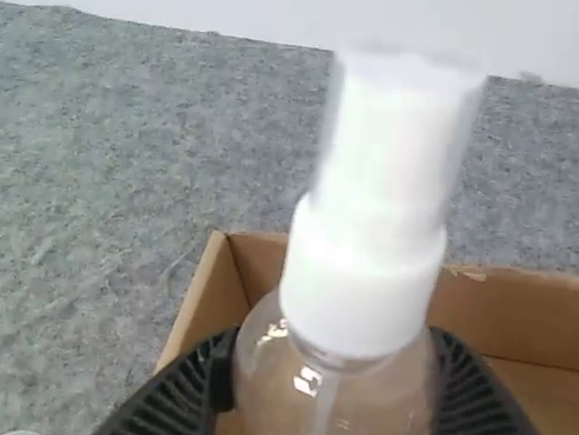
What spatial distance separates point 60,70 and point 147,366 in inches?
8.25

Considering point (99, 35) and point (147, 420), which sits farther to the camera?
point (99, 35)

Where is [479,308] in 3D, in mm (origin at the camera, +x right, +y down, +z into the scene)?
(64, 31, 178)

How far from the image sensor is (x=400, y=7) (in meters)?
0.291

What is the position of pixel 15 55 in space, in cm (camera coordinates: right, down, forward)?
(-17.1, -10.1, 34.4)

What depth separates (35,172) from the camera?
28.4cm

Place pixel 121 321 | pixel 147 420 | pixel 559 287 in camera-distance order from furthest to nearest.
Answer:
pixel 121 321, pixel 559 287, pixel 147 420

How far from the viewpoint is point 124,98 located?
316mm

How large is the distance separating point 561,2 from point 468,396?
0.238 m

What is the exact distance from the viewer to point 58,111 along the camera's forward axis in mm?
315

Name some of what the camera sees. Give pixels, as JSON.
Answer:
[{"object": "clear bottle", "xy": [337, 409]}]

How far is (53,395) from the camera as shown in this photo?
0.682ft

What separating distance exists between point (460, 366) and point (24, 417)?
0.173 meters

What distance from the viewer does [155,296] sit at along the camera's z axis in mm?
232

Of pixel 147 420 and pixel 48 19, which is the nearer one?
pixel 147 420

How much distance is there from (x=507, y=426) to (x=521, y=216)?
0.579ft

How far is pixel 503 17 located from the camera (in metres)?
0.277

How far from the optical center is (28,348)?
22.1 cm
